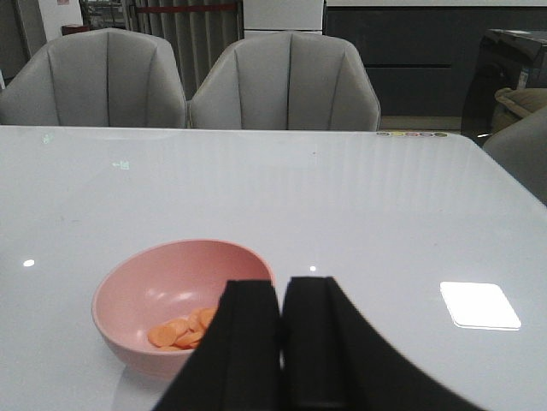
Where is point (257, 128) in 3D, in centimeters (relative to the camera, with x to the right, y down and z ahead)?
(-3.7, -18.3, 115.2)

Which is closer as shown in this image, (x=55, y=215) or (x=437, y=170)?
(x=55, y=215)

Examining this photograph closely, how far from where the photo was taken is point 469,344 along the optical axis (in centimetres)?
34.5

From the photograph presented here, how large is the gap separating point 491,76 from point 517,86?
269 mm

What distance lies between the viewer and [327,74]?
1092mm

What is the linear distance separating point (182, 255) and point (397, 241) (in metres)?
0.249

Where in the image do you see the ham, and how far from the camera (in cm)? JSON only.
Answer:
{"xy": [184, 329], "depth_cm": 34.1}

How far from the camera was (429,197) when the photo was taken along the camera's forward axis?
1.936ft

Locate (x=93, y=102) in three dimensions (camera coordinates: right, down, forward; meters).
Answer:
(-0.495, -0.260, 1.182)

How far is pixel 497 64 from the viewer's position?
6.079ft

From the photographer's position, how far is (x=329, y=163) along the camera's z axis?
0.703m

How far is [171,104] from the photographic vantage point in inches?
42.26

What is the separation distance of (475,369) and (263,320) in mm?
293

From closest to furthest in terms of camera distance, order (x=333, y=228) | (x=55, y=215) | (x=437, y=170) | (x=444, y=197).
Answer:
(x=333, y=228), (x=55, y=215), (x=444, y=197), (x=437, y=170)

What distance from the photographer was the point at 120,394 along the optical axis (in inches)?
11.92

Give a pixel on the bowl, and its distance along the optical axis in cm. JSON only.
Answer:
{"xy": [155, 292], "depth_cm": 36.4}

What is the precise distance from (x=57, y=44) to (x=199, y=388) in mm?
1289

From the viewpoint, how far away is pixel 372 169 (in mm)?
680

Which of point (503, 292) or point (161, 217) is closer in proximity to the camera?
point (503, 292)
